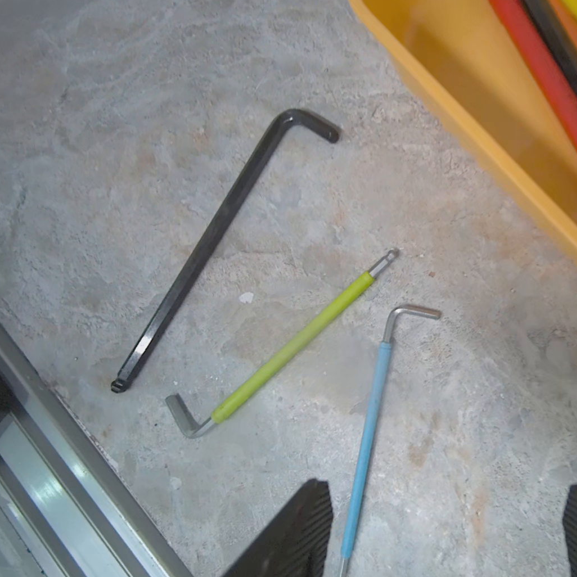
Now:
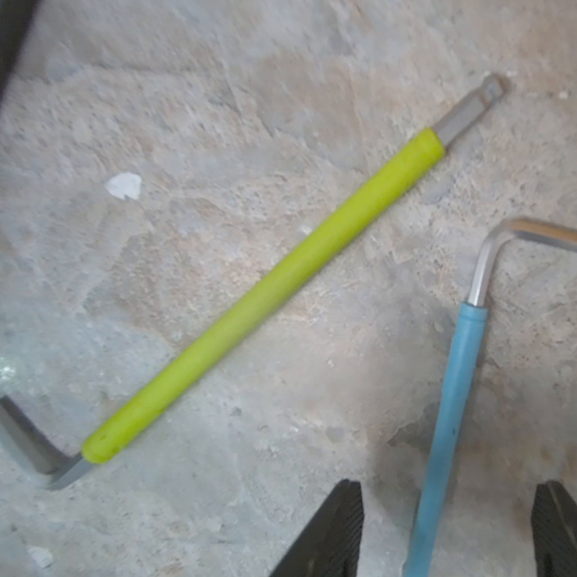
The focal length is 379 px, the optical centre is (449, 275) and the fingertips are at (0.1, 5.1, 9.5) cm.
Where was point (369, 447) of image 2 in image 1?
[340, 416]
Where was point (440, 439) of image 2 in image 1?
[371, 407]
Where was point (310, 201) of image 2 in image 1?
[320, 301]
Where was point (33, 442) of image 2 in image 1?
[186, 417]
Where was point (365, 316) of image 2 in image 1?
[341, 350]
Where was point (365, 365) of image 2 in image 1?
[340, 373]
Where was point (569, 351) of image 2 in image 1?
[430, 364]
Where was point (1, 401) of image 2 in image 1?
[175, 396]
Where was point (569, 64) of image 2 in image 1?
[423, 244]
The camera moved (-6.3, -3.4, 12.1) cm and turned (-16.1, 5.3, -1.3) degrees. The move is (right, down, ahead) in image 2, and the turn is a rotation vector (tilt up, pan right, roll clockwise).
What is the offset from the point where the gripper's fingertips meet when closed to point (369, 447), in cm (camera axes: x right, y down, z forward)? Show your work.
Same point in image 1: (340, 416)
Lens distortion: small
Corrected for the turn = (340, 416) rotated by (16.1, -5.3, 1.3) degrees = (307, 303)
Shift in y = 303 - 447 = -144 px
Pixels from centre = 303 - 275 = 28 px
Depth = (focal length * move down - pixels from centre * move ahead) / shift = (379 * (-3.4) - 28 * 12.1) / (-144) = (-1288.6 - 338.8) / (-144) = -1627.4 / (-144) = 11.3 cm
Right of the camera ~ -2.4 cm
Down from the camera ~ 4.8 cm
Offset = (right, down, depth) - fingertips = (-2.4, 4.8, 11.3) - (0.1, 5.1, 9.5) = (-2.5, -0.3, 1.8) cm
Would the fingertips close on that exact spot? no
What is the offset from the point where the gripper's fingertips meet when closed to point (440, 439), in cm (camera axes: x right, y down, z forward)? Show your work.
Same point in image 1: (371, 407)
Lens distortion: small
Corrected for the turn = (371, 407) rotated by (16.1, -5.3, 1.3) degrees = (337, 295)
Shift in y = 295 - 439 = -144 px
Pixels from centre = 295 - 275 = 20 px
Depth = (focal length * move down - pixels from centre * move ahead) / shift = (379 * (-3.4) - 20 * 12.1) / (-144) = (-1288.6 - 242) / (-144) = -1530.6 / (-144) = 10.6 cm
Right of the camera ~ -0.3 cm
Down from the camera ~ 4.3 cm
Offset = (right, down, depth) - fingertips = (-0.3, 4.3, 10.6) - (0.1, 5.1, 9.5) = (-0.4, -0.8, 1.1) cm
Would the fingertips close on that exact spot? maybe
